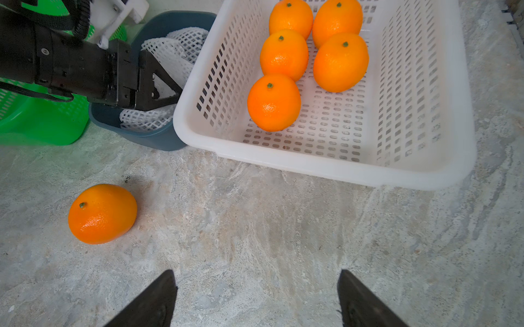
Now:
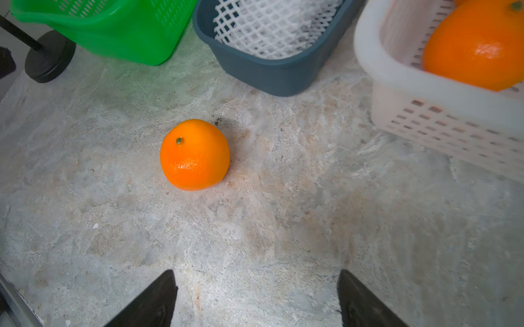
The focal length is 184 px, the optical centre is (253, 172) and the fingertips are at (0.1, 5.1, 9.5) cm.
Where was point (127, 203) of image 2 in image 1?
[45, 274]
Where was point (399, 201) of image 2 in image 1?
[257, 205]
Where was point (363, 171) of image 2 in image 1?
[234, 190]
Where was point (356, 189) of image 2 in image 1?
[231, 204]
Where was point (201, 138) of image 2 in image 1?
[101, 198]
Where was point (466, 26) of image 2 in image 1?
[255, 97]
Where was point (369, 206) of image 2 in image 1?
[240, 214]
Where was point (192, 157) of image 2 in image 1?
[94, 215]
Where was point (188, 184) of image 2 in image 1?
[97, 238]
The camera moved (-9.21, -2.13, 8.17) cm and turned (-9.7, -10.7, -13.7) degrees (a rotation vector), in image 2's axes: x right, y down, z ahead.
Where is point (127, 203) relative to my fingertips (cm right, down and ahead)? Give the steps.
Same point in image 1: (45, 274)
Lens distortion: small
Without the rotation = (45, 274) rotated by (9.7, 10.7, 13.7) degrees = (107, 187)
Shift in x = 107 - 127 = -20 px
Pixels from centre = 107 - 253 = -146 px
Depth = (focal length * move right - pixels from centre * move ahead) / shift = (184 * (-9.21) - (-146) * 8.17) / (-20) = (-1694.64 - (-1192.82)) / (-20) = -501.82 / (-20) = 25.1 cm
Right of the camera: about -17.3 cm
Down from the camera: about 3.8 cm
Offset = (right, down, depth) - fingertips = (-17.3, 3.8, 25.1) - (0.1, 5.1, 9.5) = (-17.4, -1.3, 15.6) cm
Would closing now pinch that exact spot? no
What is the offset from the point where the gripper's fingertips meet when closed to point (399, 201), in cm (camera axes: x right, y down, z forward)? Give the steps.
Same point in image 1: (257, 205)
Lens distortion: small
Without the rotation = (257, 205) rotated by (9.7, 10.7, 13.7) degrees = (287, 178)
Shift in x = 287 - 399 = -112 px
Pixels from centre = 287 - 253 = 34 px
Depth = (focal length * move right - pixels from centre * move ahead) / shift = (184 * (-9.21) - 34 * 8.17) / (-112) = (-1694.64 - 277.78) / (-112) = -1972.42 / (-112) = 17.6 cm
Right of the camera: about 14.0 cm
Down from the camera: about 2.6 cm
Offset = (right, down, depth) - fingertips = (14.0, 2.6, 17.6) - (0.1, 5.1, 9.5) = (13.9, -2.5, 8.1) cm
Would closing now pinch that exact spot? no
